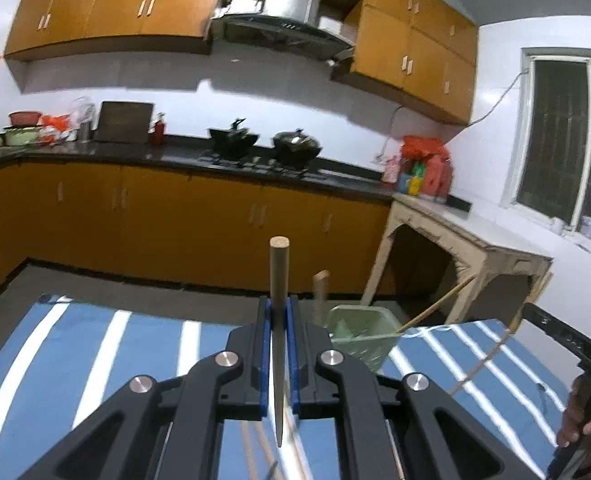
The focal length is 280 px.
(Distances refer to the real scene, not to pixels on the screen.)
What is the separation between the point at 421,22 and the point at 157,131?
2.047 metres

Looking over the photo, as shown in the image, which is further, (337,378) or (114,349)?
(114,349)

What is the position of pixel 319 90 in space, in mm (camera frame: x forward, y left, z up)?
(1806, -185, 1078)

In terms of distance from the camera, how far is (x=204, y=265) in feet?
4.971

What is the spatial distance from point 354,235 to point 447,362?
120.1cm

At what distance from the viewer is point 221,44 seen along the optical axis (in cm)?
151.4

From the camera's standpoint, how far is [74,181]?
112.6cm

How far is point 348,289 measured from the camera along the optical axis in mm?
1830

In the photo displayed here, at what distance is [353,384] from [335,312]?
1.008ft

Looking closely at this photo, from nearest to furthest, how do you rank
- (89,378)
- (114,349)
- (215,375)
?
(215,375) → (89,378) → (114,349)

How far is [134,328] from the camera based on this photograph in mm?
400

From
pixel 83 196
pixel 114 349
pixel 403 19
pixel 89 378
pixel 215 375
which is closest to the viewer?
pixel 215 375

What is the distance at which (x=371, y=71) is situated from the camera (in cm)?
148.0

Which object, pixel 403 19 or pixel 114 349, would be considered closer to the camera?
pixel 114 349

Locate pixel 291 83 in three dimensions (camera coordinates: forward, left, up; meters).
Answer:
(1.741, 0.017, 1.105)

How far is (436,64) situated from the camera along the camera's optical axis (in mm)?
1539

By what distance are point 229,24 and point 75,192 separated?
1.288 meters

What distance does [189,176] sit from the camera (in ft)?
4.279

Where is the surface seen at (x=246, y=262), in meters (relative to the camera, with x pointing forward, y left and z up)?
(1.570, 0.282, -0.130)

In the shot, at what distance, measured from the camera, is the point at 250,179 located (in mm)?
1389

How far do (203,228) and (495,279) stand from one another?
1946mm

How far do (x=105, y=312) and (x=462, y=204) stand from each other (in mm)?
2244

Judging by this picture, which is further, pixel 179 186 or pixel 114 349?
pixel 179 186
